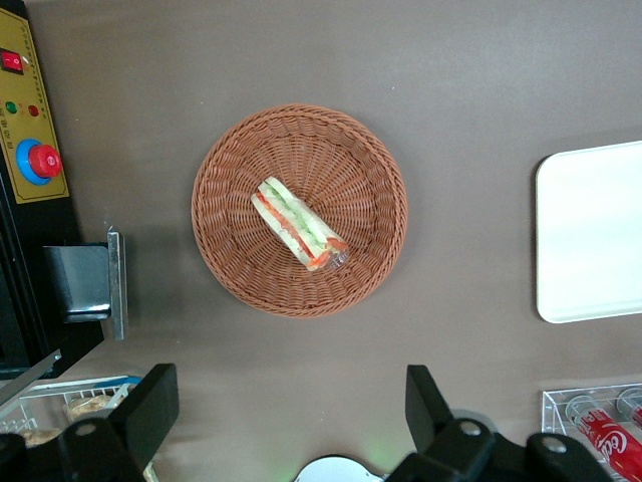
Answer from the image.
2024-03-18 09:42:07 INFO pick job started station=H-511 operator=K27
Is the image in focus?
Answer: Yes, the picture is mostly sharp and evenly lit.
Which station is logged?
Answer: H-511
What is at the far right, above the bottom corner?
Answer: A white rectangular tray
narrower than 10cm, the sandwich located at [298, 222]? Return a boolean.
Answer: true
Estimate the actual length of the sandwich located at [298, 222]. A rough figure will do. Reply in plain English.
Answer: Probably 16cm.
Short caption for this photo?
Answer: Robot gripper above a grey tabletop
